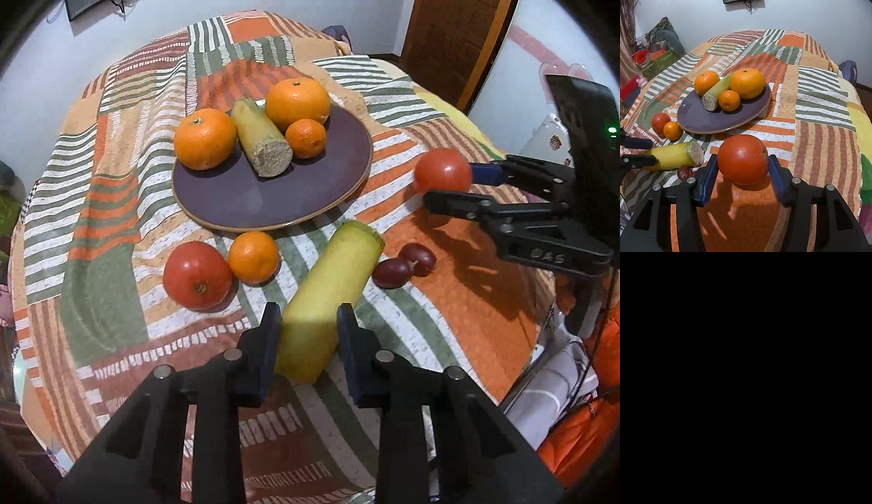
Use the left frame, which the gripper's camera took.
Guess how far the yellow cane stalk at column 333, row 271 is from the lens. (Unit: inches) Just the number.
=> 5.4
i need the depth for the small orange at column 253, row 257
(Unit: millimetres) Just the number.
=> 143
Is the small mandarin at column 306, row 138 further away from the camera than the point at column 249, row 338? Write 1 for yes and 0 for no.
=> 1
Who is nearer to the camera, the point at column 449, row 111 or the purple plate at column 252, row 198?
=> purple plate at column 252, row 198
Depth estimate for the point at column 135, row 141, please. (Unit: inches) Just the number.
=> 9.5
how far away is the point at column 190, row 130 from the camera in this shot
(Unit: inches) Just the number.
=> 6.8
